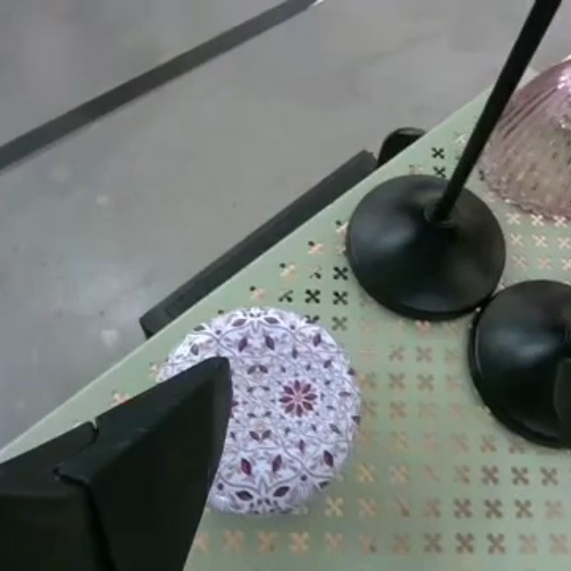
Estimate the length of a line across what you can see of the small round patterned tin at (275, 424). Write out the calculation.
Real size ≈ 6.3 cm
Opposite edges: (228, 311), (306, 498)
Apparent size = √((306 − 228)² + (498 − 311)²) = 203 px
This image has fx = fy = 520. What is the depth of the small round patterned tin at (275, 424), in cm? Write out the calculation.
Distance from the camera = focal length × real size / apparent size = 520 × 6.3 / 203 = 16.1 cm
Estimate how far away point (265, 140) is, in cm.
142.4
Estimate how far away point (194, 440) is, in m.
0.086
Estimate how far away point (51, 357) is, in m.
1.094
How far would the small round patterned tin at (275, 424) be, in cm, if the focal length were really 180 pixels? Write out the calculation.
Distance from the camera = focal length × real size / apparent size = 180 × 6.3 / 203 = 5.6 cm
